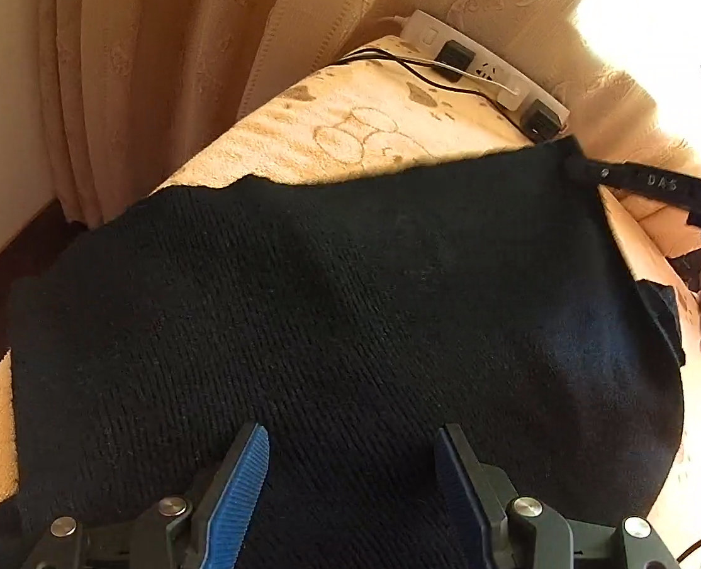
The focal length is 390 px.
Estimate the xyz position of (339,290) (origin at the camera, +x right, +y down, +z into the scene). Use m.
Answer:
(-0.004, 0.002, 0.146)

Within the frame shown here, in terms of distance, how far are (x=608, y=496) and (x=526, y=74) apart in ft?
1.506

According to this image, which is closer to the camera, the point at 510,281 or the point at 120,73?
the point at 510,281

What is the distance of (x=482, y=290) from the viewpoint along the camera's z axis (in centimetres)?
17.7

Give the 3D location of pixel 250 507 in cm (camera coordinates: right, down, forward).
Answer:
(-2.7, 5.8, 8.7)

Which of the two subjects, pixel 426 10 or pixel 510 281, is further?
pixel 426 10

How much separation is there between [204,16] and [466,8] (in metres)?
0.306

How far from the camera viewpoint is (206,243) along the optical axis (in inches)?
5.46

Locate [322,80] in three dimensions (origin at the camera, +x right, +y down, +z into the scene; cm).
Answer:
(-2.0, -14.8, 25.2)

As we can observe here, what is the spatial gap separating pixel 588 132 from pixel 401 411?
47.8cm

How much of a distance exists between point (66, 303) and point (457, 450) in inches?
5.51

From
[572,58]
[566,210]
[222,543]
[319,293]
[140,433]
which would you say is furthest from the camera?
[572,58]

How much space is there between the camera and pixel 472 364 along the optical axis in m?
0.152

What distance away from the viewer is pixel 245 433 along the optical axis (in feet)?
0.325

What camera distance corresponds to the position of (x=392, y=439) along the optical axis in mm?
122

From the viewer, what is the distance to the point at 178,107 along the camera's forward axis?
523 millimetres

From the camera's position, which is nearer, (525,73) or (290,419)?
(290,419)

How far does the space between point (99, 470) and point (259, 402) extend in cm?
5.8

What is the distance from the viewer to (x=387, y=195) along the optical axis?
7.44 inches

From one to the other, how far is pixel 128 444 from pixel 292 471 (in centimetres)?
5.3

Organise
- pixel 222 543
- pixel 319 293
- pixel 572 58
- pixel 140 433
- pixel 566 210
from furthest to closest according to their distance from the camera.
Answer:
pixel 572 58 → pixel 566 210 → pixel 319 293 → pixel 140 433 → pixel 222 543

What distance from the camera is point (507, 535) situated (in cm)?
6.4

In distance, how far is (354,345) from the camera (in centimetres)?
13.7
